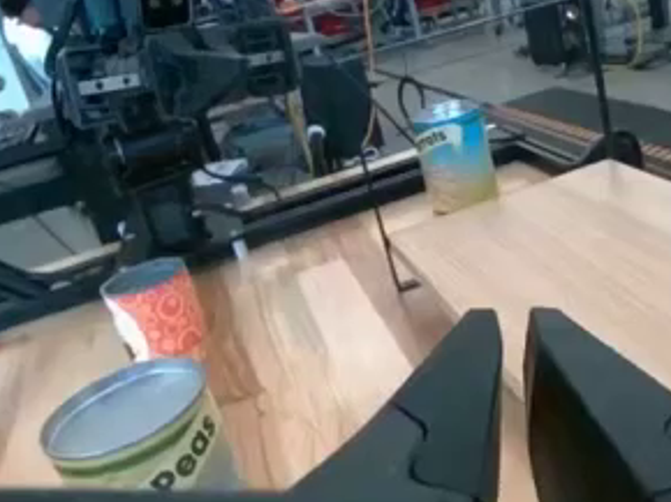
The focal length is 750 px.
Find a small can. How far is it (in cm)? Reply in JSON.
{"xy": [456, 156], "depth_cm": 67.2}
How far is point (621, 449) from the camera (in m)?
0.07
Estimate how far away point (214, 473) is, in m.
0.31
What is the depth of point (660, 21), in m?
4.47
